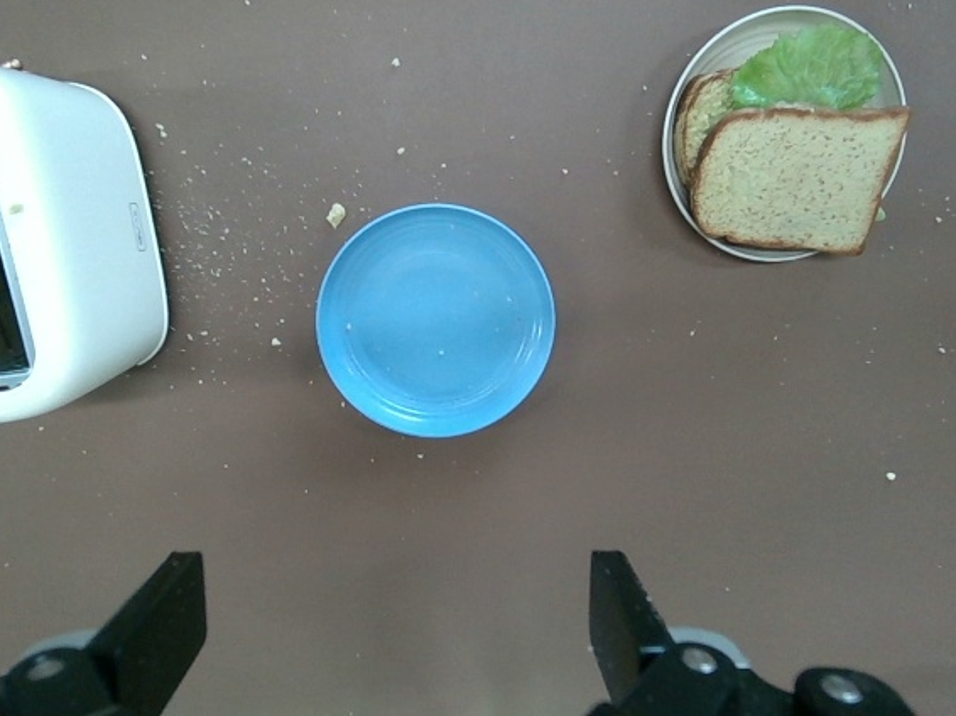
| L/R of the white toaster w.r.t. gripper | Left |
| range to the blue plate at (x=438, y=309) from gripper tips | 16 inches |
